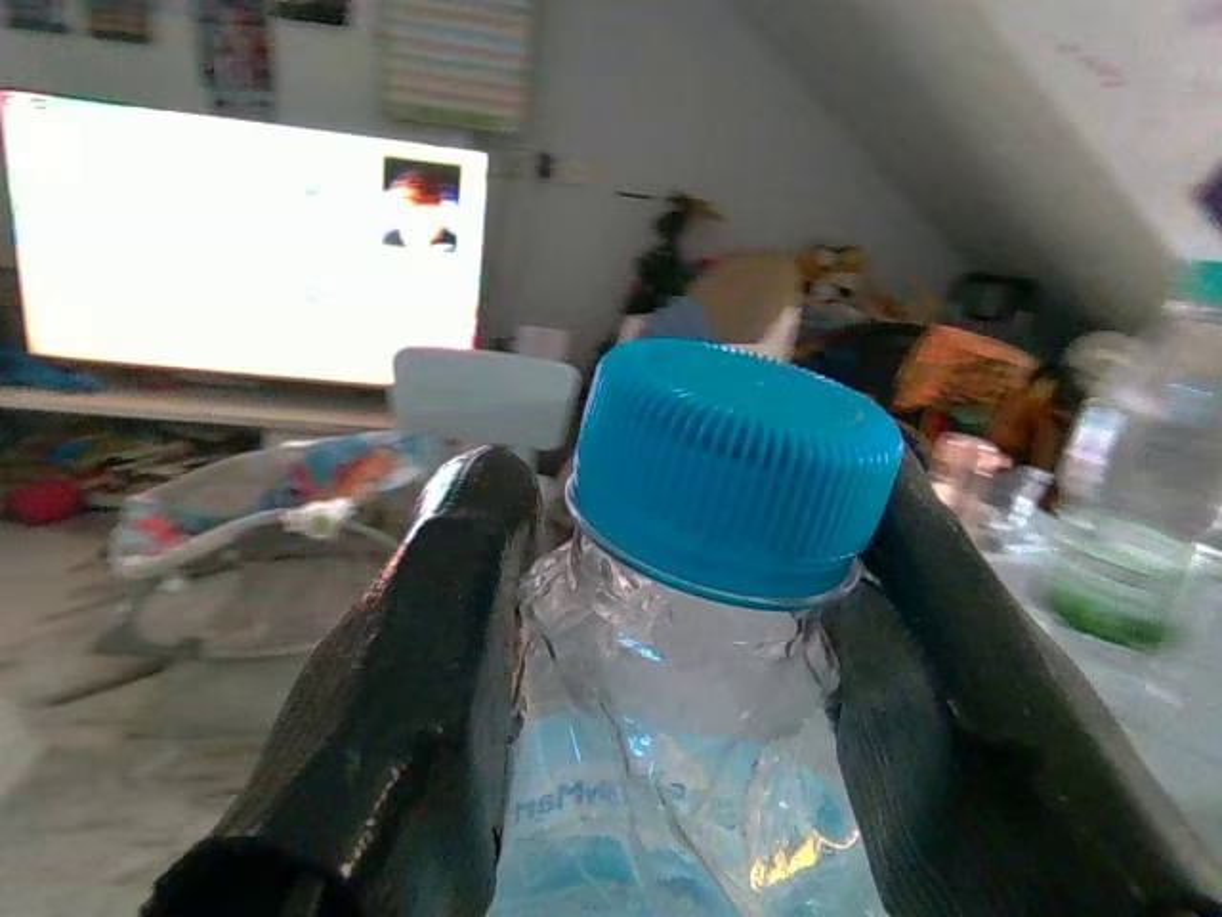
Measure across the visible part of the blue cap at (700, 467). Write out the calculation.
Real size ≈ 2.9 cm
Edges: (580, 433), (879, 519)
Apparent size = √((879 − 580)² + (519 − 433)²) = 311 px
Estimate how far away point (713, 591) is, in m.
0.068
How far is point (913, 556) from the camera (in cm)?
7.0
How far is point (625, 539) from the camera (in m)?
0.071
